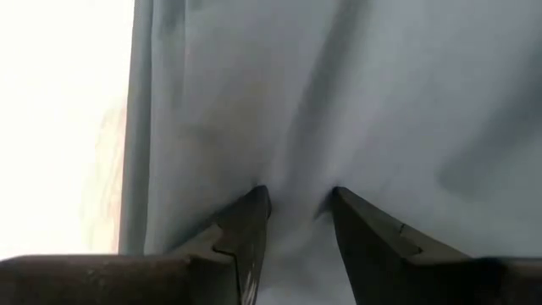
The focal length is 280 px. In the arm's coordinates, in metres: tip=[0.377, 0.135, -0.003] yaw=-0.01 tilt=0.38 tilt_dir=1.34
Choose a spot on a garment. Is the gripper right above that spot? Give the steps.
Garment: pixel (292, 199)
Going straight down, the gripper lands at: (298, 200)
Error right in the image ≈ -0.002 m
Error up in the image ≈ 0.001 m
Image right, in the arm's axes = (cos(yaw), sin(yaw)) = (cos(-0.01), sin(-0.01)) = (1.000, -0.010)
Image up, in the arm's axes = (-sin(yaw), cos(yaw)) = (0.010, 1.000)
Move = error right * image right + error up * image up = -0.002 * (1.000, -0.010) + 0.001 * (0.010, 1.000) = (-0.002, 0.001) m
New position = tip + move = (0.377, 0.135) + (-0.002, 0.001) = (0.375, 0.136) m
Length of the move = sqrt((-0.002)^2 + 0.001^2) = 0.002 m
Lined up (within 0.02 m)? 0.002 < 0.02, so yes
